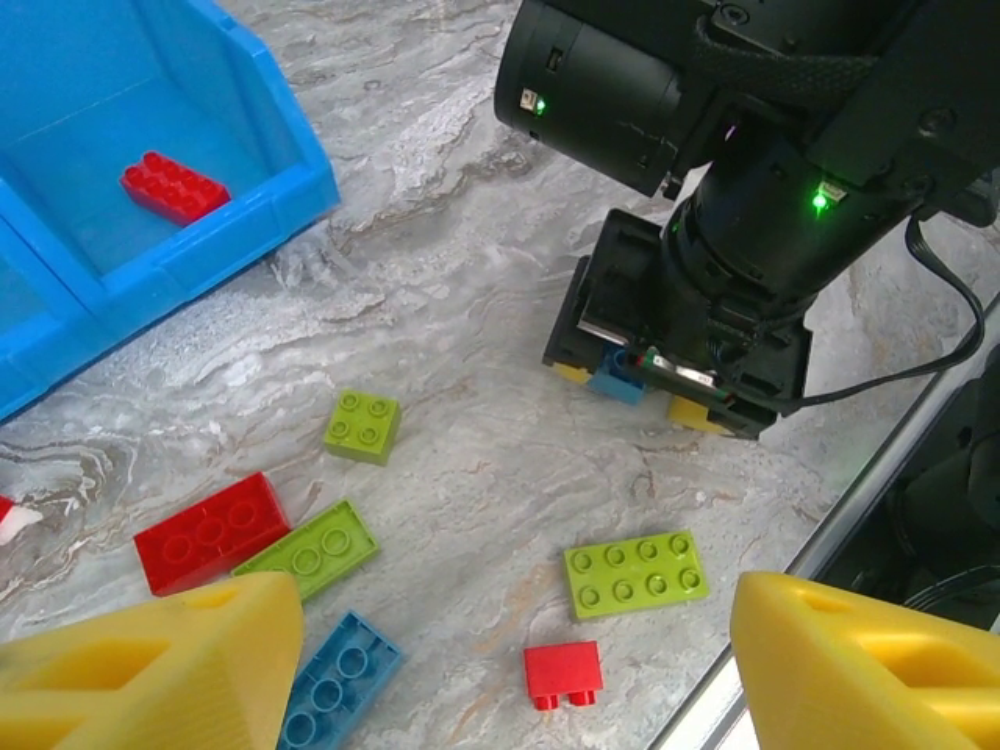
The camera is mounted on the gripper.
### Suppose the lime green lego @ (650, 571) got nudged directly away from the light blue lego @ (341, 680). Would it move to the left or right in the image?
right

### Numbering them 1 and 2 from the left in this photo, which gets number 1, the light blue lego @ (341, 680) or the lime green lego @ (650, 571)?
the light blue lego

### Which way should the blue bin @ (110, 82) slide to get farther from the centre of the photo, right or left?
left

